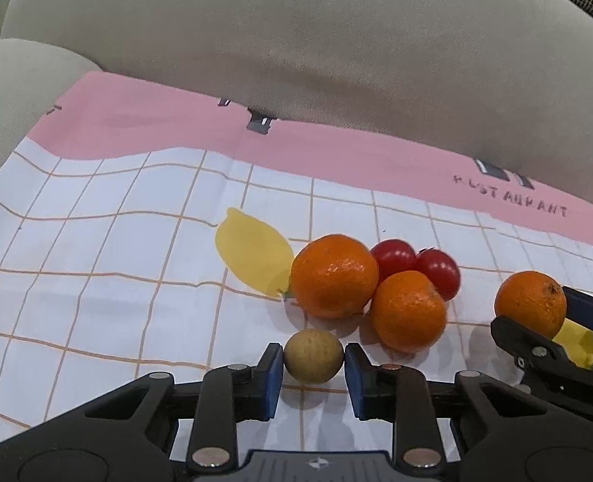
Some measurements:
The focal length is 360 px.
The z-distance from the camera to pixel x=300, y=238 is 23.8 centimeters.
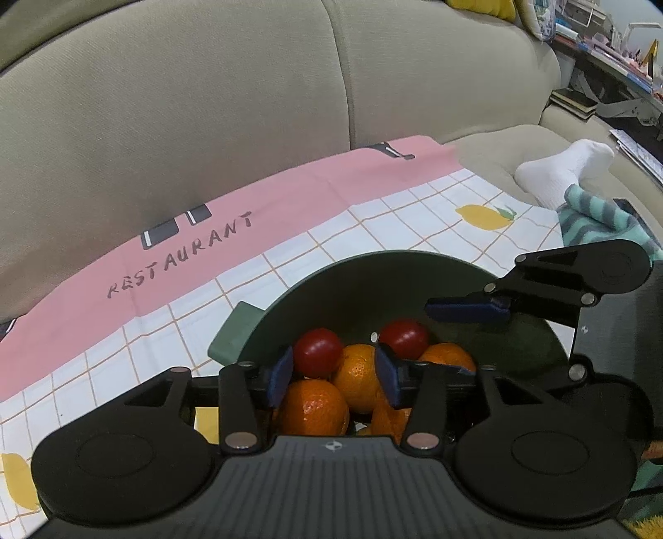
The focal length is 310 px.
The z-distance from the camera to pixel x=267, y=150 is 35.4 centimeters.
